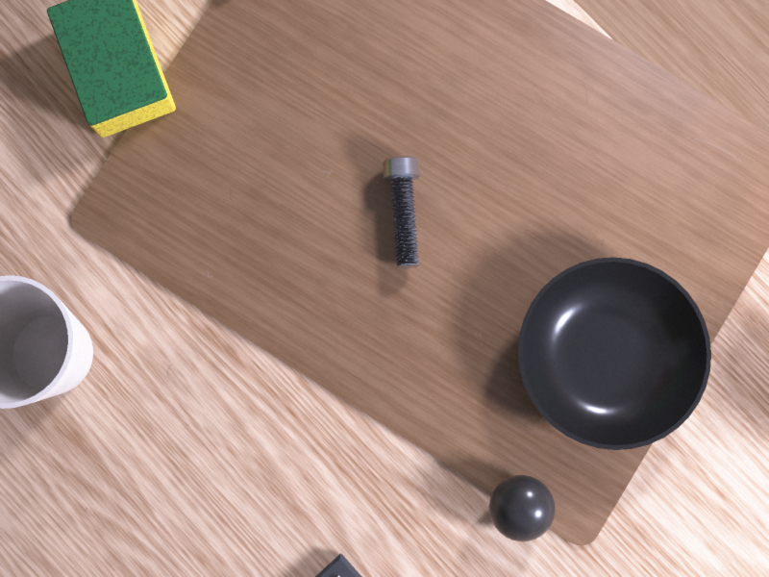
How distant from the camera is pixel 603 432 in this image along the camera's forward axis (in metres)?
0.802

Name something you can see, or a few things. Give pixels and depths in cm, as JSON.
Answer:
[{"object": "ball", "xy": [522, 508], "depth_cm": 77.1}, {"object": "sponge", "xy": [111, 62], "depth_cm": 81.6}]

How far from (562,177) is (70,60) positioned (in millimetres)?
343

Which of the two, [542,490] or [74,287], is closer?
[542,490]

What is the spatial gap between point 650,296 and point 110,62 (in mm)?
394

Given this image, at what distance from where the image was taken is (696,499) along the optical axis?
81.6cm

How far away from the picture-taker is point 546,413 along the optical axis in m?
0.790

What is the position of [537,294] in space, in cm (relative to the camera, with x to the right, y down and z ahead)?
(10.1, 0.4, 79.9)

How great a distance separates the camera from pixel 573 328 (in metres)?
0.824

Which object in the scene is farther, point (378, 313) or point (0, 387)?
point (378, 313)

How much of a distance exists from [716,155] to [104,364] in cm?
44.5

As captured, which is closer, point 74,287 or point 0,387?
point 0,387

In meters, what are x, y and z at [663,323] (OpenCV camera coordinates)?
(0.188, 0.024, 0.819)

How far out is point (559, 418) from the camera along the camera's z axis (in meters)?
0.798

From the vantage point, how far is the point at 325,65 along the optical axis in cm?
85.4

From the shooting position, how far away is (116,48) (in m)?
0.817

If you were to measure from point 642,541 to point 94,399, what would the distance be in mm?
381

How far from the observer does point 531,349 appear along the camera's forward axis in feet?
2.650
